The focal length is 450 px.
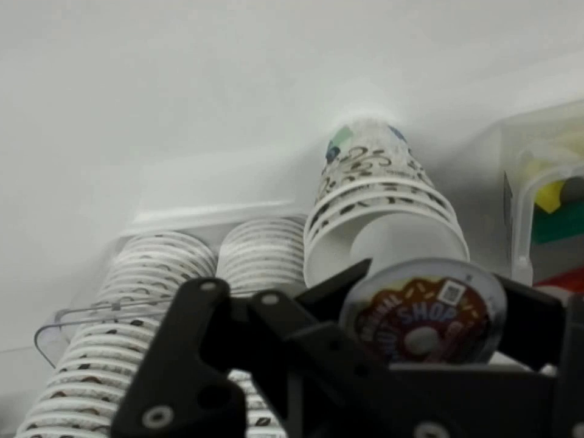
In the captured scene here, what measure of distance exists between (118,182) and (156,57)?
11.5 centimetres

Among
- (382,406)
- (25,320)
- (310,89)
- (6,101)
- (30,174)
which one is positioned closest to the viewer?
(382,406)

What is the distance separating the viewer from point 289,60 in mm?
310

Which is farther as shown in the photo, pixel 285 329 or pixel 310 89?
pixel 310 89

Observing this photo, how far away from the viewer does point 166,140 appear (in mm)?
353

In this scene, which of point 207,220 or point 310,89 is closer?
point 310,89

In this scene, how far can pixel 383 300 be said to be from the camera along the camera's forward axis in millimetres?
126

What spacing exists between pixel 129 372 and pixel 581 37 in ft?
1.214

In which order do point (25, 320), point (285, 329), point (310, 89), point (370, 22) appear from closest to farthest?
point (285, 329), point (370, 22), point (310, 89), point (25, 320)

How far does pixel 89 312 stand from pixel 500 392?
1.010 feet

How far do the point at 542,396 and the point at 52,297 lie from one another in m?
0.491

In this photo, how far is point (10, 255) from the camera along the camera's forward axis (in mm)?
438

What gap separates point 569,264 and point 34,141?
445mm

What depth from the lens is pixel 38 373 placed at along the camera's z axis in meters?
0.508

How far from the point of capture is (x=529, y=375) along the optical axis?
8.7cm

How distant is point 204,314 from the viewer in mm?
111

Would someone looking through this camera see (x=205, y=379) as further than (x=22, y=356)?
No

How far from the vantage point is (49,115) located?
1.137 feet

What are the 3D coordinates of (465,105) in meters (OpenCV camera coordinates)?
(0.127, -0.083, 0.321)

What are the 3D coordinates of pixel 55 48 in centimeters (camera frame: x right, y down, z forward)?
(-16.1, -11.7, 31.6)

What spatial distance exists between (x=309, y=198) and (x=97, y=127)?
17.4 centimetres

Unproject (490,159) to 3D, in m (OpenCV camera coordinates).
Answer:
(0.158, -0.047, 0.346)

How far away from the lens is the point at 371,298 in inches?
4.98
